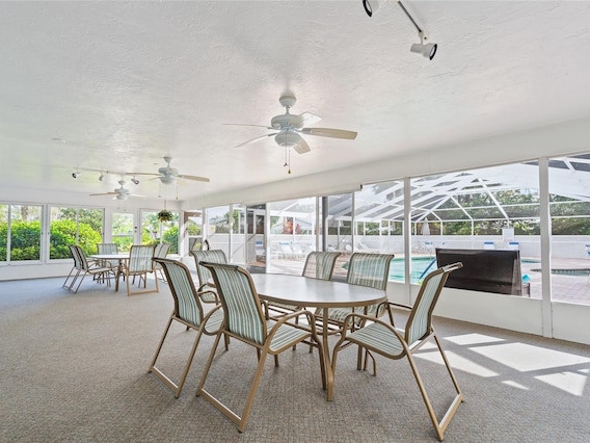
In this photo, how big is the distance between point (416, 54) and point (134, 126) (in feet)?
9.73

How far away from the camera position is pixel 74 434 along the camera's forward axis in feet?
5.64

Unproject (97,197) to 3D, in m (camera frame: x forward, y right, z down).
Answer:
(8.75, -5.75, -0.71)

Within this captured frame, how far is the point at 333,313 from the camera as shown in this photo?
9.63 feet

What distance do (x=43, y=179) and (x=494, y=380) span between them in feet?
27.1

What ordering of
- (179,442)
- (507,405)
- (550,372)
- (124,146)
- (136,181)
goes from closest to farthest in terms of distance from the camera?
(179,442) < (507,405) < (550,372) < (124,146) < (136,181)

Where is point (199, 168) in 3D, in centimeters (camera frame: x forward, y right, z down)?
(562, -176, -97)

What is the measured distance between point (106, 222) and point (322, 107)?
8.58 m

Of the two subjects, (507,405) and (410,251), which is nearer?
(507,405)

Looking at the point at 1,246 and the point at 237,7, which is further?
the point at 1,246

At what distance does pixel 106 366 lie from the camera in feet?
8.59

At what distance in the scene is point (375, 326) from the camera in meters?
2.41

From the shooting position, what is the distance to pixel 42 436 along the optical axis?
1.70 m

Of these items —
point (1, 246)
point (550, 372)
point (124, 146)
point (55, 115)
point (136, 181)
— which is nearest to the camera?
point (550, 372)

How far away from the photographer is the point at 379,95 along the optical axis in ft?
8.99

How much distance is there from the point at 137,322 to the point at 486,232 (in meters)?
4.78

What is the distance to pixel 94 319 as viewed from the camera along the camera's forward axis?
13.4ft

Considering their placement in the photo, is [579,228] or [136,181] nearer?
[579,228]

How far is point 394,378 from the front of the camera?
2.49 m

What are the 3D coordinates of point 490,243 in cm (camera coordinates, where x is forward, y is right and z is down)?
(412, 259, 30)

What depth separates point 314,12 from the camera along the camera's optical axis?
1.73 metres

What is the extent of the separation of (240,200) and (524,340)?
252 inches

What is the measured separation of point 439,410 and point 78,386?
8.47 ft
